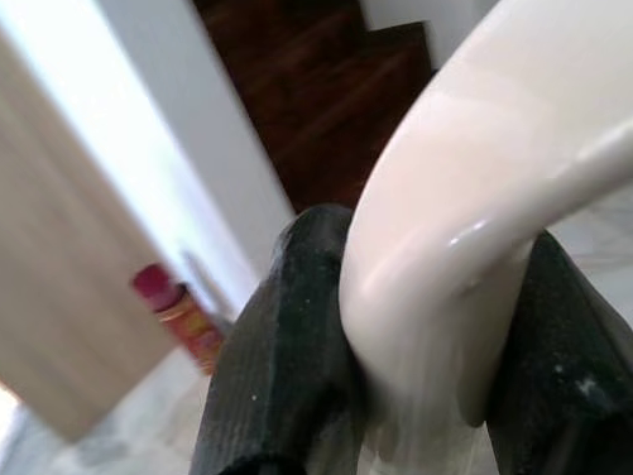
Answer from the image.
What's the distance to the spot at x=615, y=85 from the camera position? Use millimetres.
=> 64
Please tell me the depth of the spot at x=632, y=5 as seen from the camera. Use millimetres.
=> 63
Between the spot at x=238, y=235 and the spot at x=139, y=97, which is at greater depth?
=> spot at x=238, y=235
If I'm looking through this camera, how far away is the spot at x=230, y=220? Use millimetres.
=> 971
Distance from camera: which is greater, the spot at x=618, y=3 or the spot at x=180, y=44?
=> spot at x=180, y=44
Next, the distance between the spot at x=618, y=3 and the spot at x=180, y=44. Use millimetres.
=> 895
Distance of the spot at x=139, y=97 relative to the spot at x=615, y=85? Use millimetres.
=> 880
